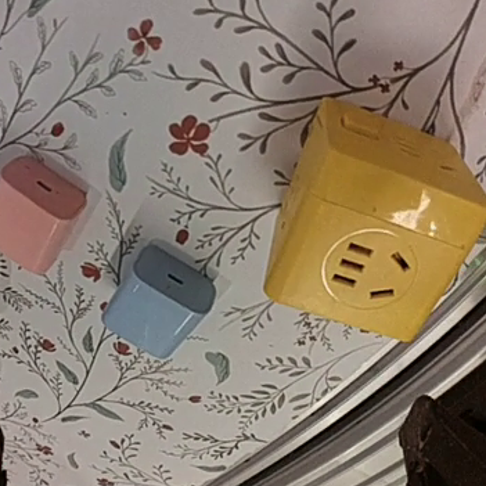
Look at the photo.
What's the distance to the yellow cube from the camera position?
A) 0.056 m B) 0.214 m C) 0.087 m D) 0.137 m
D) 0.137 m

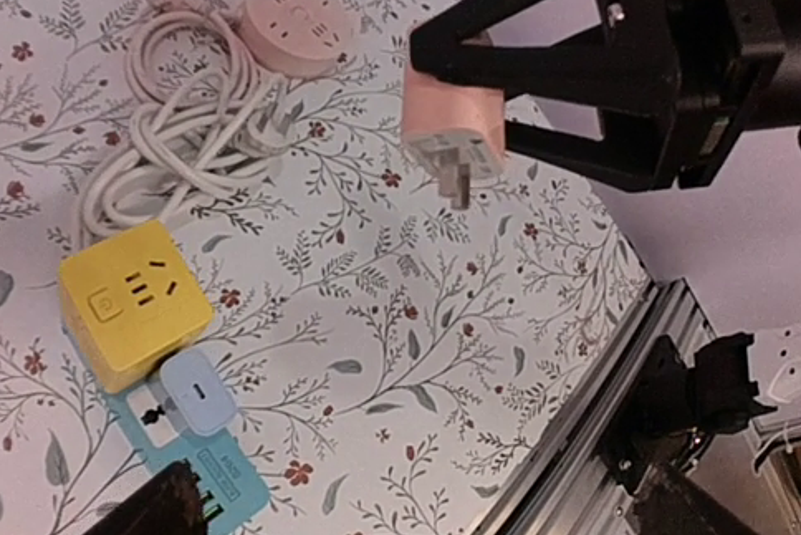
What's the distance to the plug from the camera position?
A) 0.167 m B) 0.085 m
A) 0.167 m

